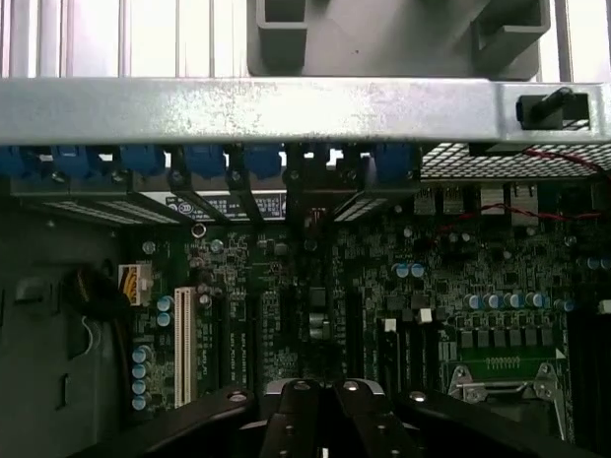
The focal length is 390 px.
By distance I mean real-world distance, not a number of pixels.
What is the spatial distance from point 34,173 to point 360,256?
176mm

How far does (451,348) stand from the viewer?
24.3 cm

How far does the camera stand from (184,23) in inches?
10.83

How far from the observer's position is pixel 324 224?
0.243m

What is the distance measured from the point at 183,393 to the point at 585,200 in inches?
10.68

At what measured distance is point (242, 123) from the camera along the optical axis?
9.5 centimetres

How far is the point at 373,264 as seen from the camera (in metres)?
0.246

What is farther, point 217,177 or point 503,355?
point 503,355

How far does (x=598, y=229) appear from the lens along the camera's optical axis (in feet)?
0.841

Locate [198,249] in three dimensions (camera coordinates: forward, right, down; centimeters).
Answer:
(24.1, -6.7, 1.3)

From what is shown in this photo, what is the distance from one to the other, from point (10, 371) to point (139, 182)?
0.087m

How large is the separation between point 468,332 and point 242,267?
0.485 feet

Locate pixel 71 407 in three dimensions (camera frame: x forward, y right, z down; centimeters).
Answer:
(18.0, -11.1, 8.5)

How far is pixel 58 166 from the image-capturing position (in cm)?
12.3

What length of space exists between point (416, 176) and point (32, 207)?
0.147 m

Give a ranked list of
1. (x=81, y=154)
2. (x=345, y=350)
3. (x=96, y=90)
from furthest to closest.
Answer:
1. (x=345, y=350)
2. (x=81, y=154)
3. (x=96, y=90)

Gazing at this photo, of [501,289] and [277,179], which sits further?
[501,289]

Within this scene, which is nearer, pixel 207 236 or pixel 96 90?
pixel 96 90

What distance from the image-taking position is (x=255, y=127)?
0.312ft

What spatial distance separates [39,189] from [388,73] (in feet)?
0.753

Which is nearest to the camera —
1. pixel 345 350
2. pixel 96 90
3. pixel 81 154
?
pixel 96 90

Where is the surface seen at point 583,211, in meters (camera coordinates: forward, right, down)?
(0.250, 0.179, -0.011)

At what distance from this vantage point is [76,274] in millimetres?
178
